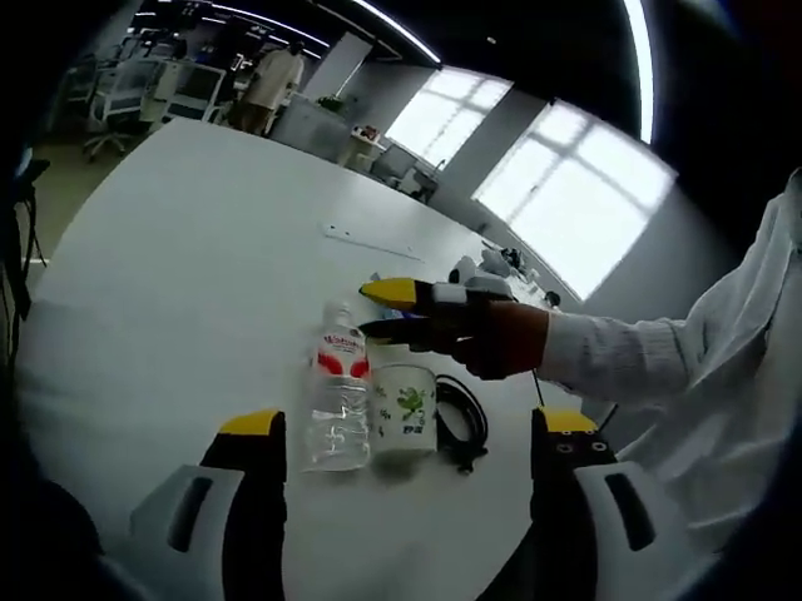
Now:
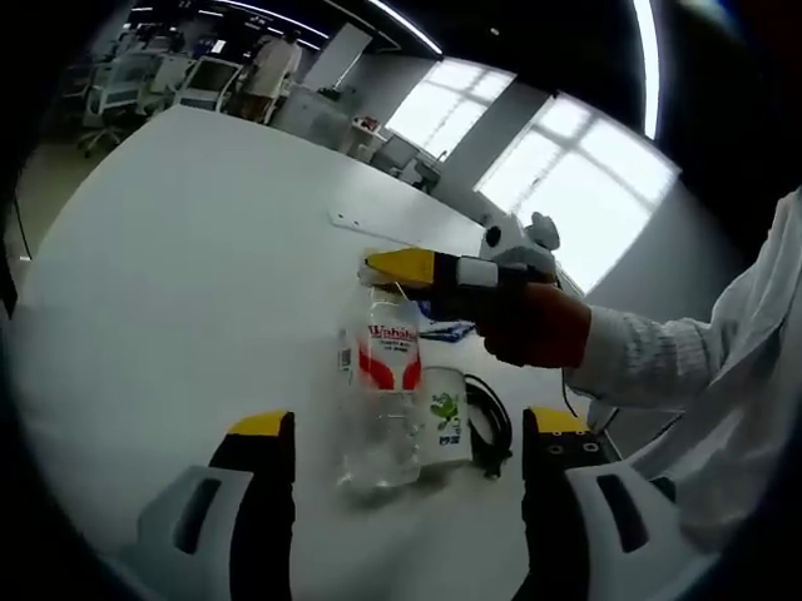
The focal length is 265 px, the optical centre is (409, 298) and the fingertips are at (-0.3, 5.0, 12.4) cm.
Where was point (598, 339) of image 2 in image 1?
[562, 340]
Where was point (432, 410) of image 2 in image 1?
[399, 402]
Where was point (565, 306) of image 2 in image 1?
[522, 316]
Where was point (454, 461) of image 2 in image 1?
[417, 450]
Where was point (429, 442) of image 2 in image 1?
[393, 431]
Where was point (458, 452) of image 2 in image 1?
[421, 442]
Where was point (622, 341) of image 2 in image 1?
[585, 341]
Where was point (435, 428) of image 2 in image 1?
[400, 418]
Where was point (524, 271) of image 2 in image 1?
[485, 292]
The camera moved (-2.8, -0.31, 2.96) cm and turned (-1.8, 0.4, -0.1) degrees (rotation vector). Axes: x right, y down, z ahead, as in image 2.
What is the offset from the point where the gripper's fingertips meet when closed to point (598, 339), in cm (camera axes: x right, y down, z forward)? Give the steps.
Same point in image 1: (562, 340)
Lens distortion: too large to triangulate
Estimated depth ≈ 20.0 cm
Right of the camera ≈ 17.8 cm
Down from the camera ≈ 3.9 cm
Offset = (right, down, depth) - fingertips = (17.8, 3.9, 20.0) - (-0.3, 5.0, 12.4) = (18.1, -1.1, 7.6) cm
If I closed now, would that point be between the fingertips? no
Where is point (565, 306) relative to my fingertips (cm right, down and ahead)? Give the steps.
Same point in image 1: (522, 316)
Lens distortion: too large to triangulate
Estimated depth ≈ 20.8 cm
Right of the camera ≈ 14.0 cm
Down from the camera ≈ 0.7 cm
Offset = (right, down, depth) - fingertips = (14.0, 0.7, 20.8) - (-0.3, 5.0, 12.4) = (14.3, -4.3, 8.4) cm
If I closed now, would that point be between the fingertips? no
